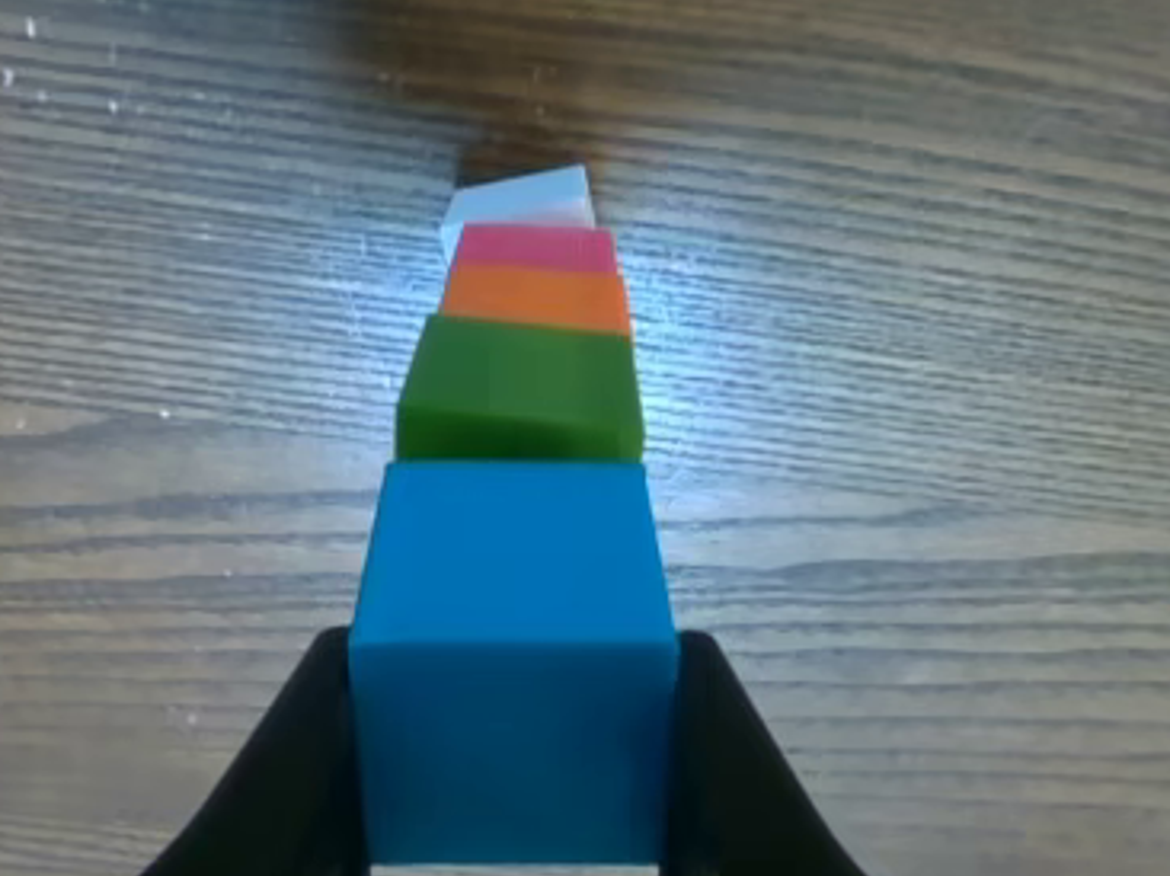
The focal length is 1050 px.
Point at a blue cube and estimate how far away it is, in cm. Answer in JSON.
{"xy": [509, 631], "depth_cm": 8.5}
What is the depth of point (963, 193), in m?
0.199
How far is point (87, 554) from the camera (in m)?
0.238
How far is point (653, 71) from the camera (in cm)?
19.2
